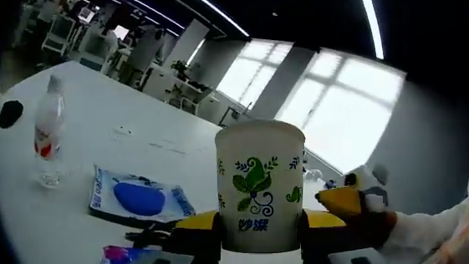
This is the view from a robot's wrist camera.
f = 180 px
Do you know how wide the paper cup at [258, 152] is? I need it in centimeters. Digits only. 5.1
